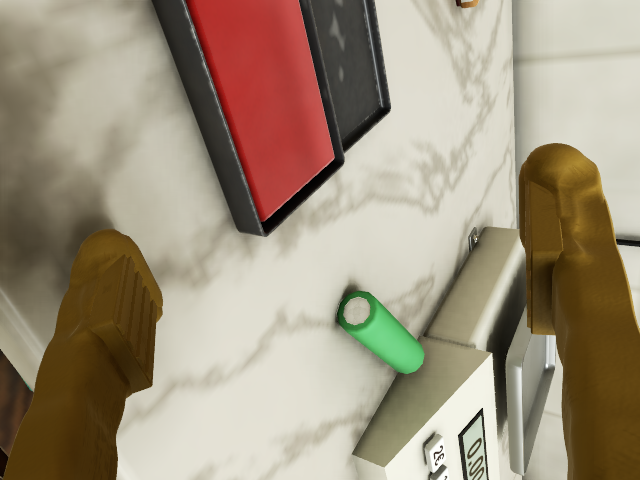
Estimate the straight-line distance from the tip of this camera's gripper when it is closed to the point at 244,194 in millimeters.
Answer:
72

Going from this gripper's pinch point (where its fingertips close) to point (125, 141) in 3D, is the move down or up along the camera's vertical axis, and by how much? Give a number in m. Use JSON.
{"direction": "up", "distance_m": 0.031}

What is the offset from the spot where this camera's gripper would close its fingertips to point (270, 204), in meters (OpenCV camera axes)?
(-0.022, -0.013, 0.077)

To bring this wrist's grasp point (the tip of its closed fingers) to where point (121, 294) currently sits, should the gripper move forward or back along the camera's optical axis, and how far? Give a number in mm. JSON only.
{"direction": "back", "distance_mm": 20}

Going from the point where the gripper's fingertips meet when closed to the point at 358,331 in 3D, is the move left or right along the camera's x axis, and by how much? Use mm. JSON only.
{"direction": "right", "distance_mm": 21}

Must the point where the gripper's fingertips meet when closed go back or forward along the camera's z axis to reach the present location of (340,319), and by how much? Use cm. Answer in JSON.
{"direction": "forward", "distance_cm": 15.6}

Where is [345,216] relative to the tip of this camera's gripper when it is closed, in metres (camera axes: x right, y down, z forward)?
(0.014, -0.012, 0.157)

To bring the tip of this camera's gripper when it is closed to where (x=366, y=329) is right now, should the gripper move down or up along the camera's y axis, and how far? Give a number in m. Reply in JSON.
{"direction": "down", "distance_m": 0.053}

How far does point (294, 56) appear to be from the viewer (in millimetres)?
214

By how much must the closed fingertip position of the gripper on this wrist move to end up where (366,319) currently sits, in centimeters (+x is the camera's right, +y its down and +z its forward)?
(2.5, 4.8, 14.9)

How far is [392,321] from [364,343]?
0.071ft

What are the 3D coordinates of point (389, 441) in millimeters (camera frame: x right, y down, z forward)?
(47, 137, 338)

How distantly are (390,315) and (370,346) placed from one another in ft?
0.075

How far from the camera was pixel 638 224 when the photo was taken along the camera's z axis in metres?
0.598

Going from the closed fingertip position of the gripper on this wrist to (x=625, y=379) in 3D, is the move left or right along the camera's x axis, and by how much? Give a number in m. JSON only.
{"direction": "right", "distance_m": 0.040}

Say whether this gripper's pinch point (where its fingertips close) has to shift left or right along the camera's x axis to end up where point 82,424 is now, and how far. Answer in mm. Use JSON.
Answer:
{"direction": "left", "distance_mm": 43}

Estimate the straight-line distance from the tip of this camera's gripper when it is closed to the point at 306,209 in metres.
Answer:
0.125

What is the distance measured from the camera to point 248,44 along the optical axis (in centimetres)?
19.0

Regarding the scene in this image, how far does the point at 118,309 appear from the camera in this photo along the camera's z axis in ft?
0.363

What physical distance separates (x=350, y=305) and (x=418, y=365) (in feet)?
0.303
